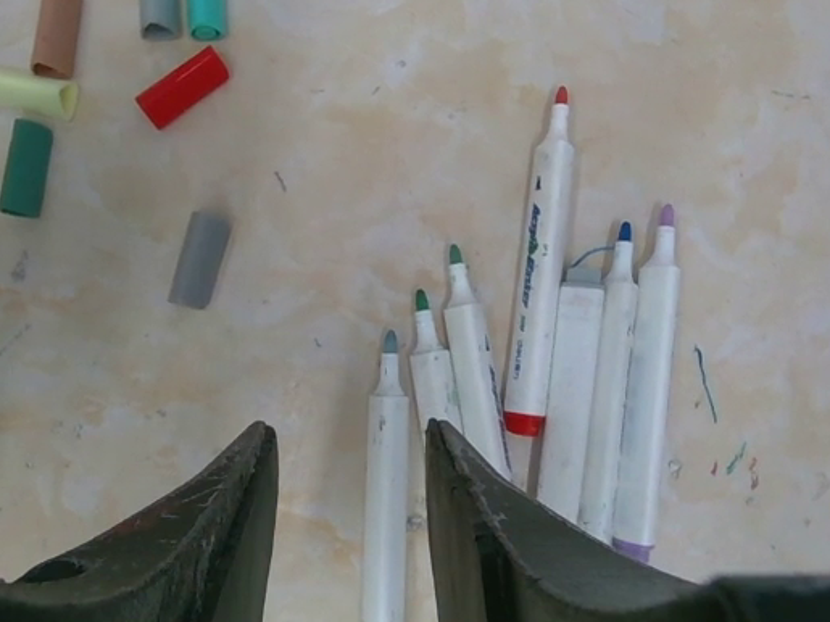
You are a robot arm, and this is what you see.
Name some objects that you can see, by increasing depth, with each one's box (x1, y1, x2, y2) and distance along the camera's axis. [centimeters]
- white marker: [612, 205, 680, 562], 21.1 cm
- white marker: [579, 222, 638, 543], 21.2 cm
- white marker: [537, 267, 604, 524], 21.2 cm
- white marker: [411, 290, 463, 433], 21.5 cm
- white marker: [503, 87, 575, 490], 21.6 cm
- white marker: [443, 245, 511, 480], 21.6 cm
- gray marker cap: [168, 211, 230, 309], 22.1 cm
- red marker cap: [135, 47, 229, 131], 22.3 cm

